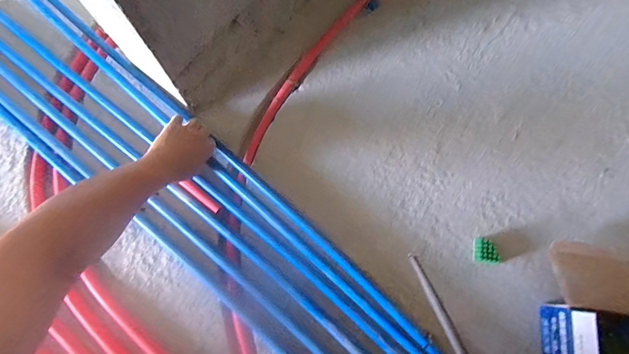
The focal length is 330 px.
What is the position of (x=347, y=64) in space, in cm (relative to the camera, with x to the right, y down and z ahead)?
(7.4, -25.1, 73.8)

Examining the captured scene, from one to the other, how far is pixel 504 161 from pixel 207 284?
24.22 inches

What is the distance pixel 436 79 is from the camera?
72.0 cm

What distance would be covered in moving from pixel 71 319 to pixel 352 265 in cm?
47.6

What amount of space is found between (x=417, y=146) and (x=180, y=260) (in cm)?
50.6

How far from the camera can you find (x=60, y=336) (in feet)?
1.764

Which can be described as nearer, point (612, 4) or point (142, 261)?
point (142, 261)

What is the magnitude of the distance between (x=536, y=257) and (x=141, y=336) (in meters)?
0.705

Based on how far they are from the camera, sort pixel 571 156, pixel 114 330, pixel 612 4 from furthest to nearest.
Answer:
pixel 612 4
pixel 571 156
pixel 114 330

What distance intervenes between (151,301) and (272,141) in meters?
0.369

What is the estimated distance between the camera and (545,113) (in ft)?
2.246

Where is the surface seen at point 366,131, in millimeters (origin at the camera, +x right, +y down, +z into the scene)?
(107, -94, 680)

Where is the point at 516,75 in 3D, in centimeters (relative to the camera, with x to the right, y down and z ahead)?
(43.6, -21.9, 71.7)

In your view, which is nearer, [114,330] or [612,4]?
[114,330]

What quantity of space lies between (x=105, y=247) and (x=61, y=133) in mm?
450

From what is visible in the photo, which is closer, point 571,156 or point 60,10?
point 571,156

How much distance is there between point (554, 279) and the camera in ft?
1.896

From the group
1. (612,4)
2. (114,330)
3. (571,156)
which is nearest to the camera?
(114,330)

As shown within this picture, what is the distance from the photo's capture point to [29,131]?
69.6cm

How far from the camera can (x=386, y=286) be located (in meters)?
0.592

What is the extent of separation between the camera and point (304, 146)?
0.687 metres

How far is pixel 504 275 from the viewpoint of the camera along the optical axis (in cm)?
59.3

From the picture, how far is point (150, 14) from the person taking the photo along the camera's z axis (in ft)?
1.570
